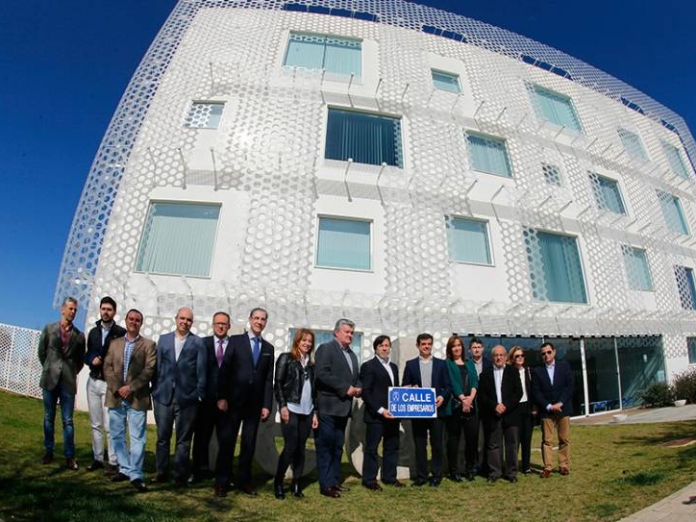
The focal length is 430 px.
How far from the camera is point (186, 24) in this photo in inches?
539

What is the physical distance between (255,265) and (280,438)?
151 inches

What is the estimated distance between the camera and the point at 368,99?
41.1 ft

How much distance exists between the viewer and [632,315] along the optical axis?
533 inches

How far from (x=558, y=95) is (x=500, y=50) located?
2.95 metres

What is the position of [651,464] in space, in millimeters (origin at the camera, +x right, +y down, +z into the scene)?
(3876, 2604, 5296)

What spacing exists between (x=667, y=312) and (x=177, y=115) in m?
17.4

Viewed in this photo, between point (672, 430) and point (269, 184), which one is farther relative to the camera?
point (269, 184)

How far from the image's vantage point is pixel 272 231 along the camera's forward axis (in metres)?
10.4

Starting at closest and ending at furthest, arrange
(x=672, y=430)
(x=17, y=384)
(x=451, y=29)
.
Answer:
(x=672, y=430) → (x=17, y=384) → (x=451, y=29)

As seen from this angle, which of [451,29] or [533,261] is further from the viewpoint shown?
[451,29]

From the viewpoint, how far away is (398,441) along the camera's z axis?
209 inches

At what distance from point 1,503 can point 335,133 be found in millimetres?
10464

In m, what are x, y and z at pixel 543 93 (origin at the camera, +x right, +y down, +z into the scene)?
(7.45, -6.36, 15.96)

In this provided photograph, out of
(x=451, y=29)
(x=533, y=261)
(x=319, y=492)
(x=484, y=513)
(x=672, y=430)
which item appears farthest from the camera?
(x=451, y=29)

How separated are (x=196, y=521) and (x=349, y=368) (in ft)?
7.01

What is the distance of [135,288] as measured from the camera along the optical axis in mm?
9978

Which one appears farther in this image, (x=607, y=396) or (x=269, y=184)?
(x=607, y=396)

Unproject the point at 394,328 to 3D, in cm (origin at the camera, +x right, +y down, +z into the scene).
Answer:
(114, 163, 1036)

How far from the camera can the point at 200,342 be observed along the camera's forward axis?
483 centimetres

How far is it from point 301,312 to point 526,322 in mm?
6199

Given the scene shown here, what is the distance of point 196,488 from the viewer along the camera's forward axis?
464 centimetres

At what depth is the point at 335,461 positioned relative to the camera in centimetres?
493
